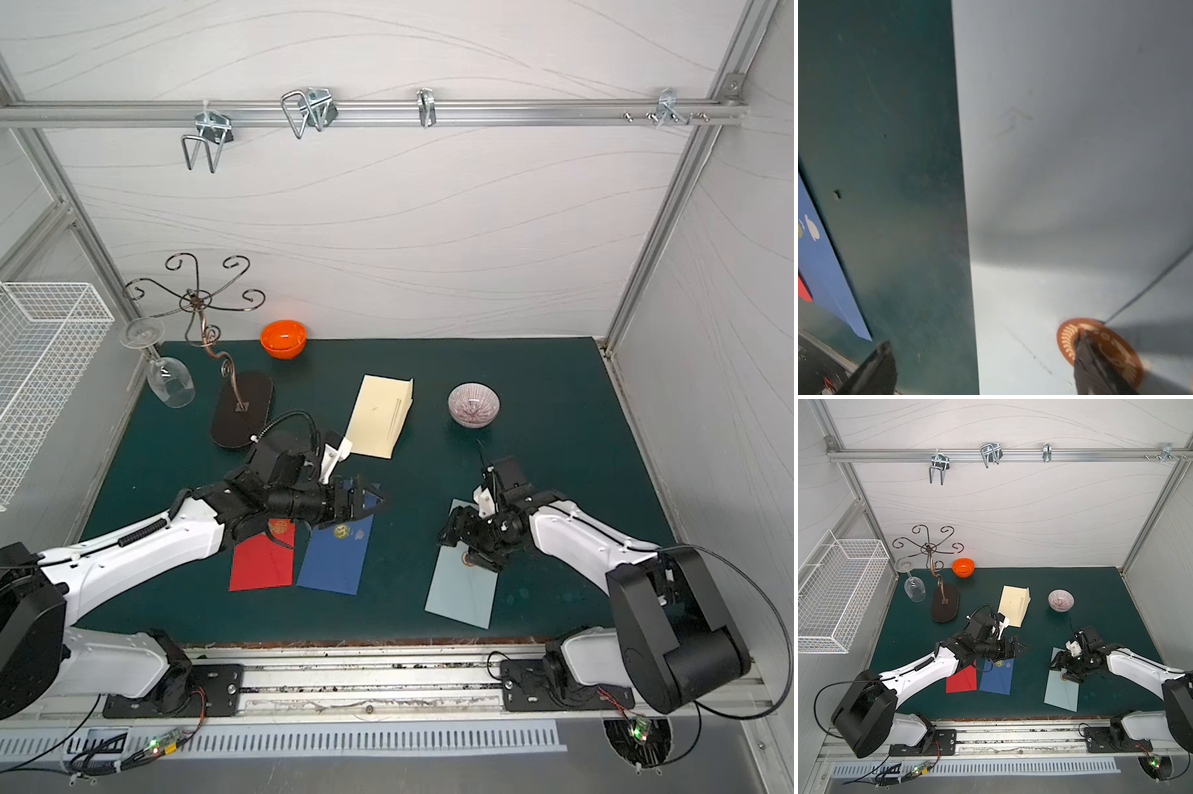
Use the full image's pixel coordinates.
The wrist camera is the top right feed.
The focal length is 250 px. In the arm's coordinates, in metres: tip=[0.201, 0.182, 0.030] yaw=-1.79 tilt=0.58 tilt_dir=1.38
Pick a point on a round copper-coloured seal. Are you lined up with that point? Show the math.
Round copper-coloured seal: pixel (1117, 347)
Where the gripper would land: (1011, 313)
Error right in the image ≈ 0.041 m
Error up in the image ≈ 0.008 m (measured parallel to the ground, though from here the point appears below the landing spot)
Image right, in the arm's axes = (cos(yaw), sin(yaw)) = (cos(-1.79), sin(-1.79)) = (-0.217, -0.976)
Image up, in the arm's axes = (-sin(yaw), cos(yaw)) = (0.976, -0.217)
Move = error right × image right + error up × image up = 0.041 × (-0.217, -0.976) + 0.008 × (0.976, -0.217) = (-0.001, -0.042) m
Goal = tip + move = (0.201, 0.182) + (-0.001, -0.042) = (0.200, 0.140) m
Length of the move = √((-0.001)² + (-0.042)²) = 0.042 m
Lined up (within 0.02 m)? 0.042 ≥ 0.02, so no
